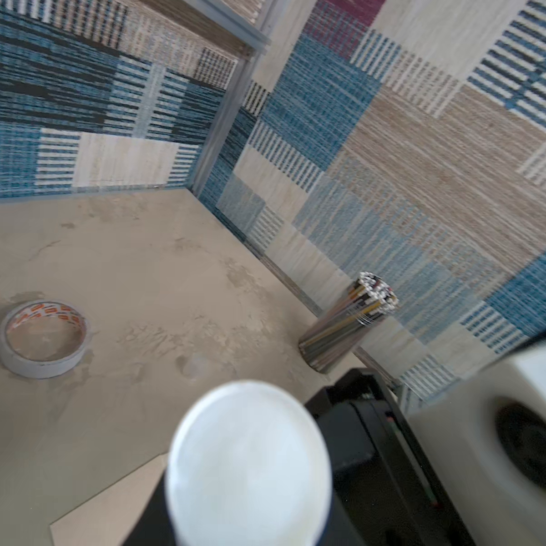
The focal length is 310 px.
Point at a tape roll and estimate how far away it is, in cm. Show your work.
Pixel: (38, 310)
Edges: (44, 299), (44, 378)
Apparent span = 378 − 299 = 79 px
True span ≈ 9.4 cm
Depth = focal length × true span ÷ apparent span = 310 × 9.4 ÷ 79 = 36.9 cm
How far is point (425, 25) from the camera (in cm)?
54.7
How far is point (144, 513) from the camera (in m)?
0.06
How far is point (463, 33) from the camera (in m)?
0.52
